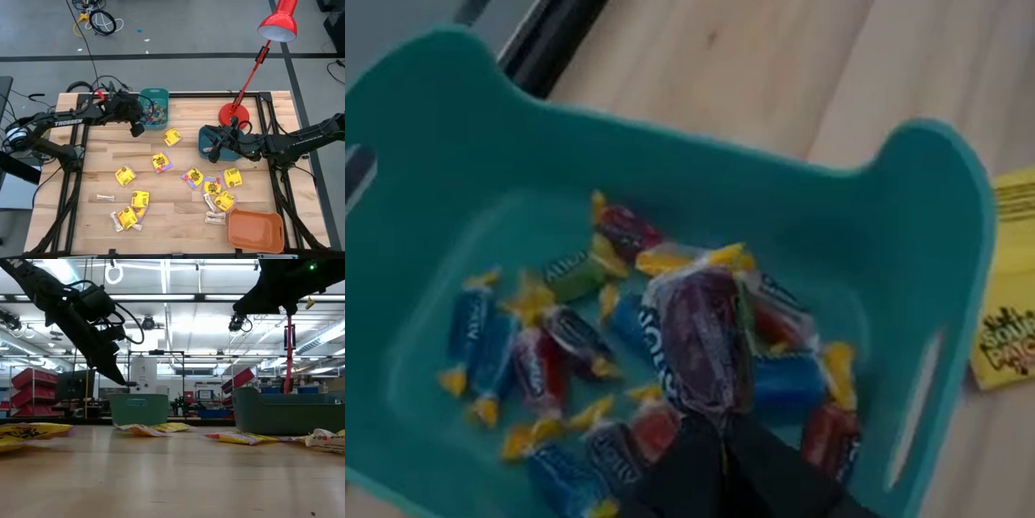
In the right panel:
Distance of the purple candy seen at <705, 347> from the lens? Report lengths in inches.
4.1 inches
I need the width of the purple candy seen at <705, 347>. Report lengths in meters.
0.017 meters
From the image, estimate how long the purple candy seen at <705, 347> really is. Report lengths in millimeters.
27 millimeters
